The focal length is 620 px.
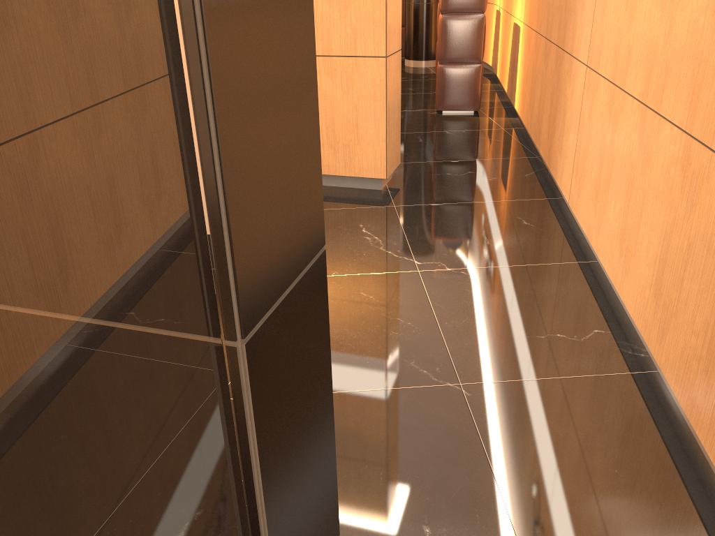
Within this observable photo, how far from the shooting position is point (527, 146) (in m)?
5.47

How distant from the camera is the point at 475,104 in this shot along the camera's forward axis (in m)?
6.64

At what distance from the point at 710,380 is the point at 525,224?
206cm

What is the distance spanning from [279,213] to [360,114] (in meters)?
3.32

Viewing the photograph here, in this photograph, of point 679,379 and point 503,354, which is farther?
point 503,354

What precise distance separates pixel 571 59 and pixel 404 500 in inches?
122

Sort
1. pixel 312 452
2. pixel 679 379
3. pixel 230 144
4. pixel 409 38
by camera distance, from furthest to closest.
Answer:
pixel 409 38
pixel 679 379
pixel 312 452
pixel 230 144

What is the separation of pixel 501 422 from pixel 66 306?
6.23ft

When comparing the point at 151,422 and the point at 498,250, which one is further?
the point at 498,250

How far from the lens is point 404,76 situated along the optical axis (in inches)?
356

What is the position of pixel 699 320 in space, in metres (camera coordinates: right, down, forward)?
(1.09, 0.17, 1.98)

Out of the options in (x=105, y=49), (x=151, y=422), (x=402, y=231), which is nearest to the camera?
(x=105, y=49)

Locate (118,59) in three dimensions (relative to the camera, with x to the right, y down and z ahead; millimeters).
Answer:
(-244, -213, 632)

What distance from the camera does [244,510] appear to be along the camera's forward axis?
1133mm

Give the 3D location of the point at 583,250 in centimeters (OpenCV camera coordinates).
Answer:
(128, -10, 350)

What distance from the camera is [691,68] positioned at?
2.10 m

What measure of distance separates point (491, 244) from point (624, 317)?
96cm

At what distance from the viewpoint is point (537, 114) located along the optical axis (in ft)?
16.6

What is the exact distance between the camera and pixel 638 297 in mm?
2554

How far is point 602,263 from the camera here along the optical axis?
10.1 feet

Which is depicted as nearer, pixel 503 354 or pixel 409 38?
pixel 503 354

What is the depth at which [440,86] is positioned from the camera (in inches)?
260

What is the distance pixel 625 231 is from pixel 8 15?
8.85ft
